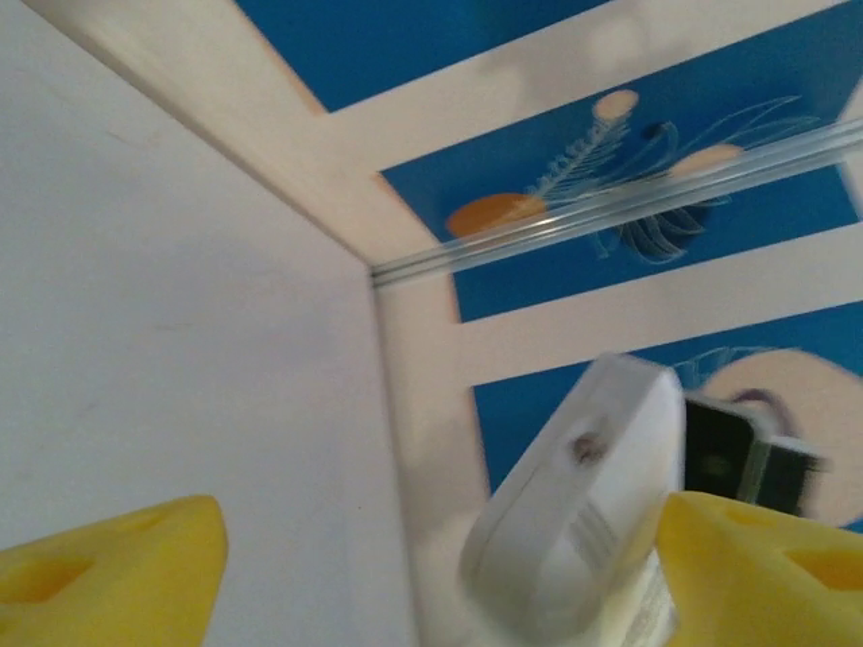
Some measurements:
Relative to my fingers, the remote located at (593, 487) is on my right.
